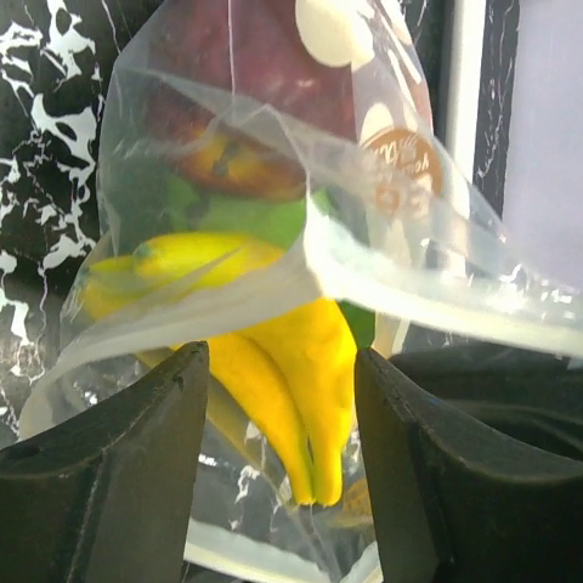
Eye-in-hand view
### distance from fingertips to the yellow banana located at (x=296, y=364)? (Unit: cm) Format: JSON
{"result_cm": 7.8}

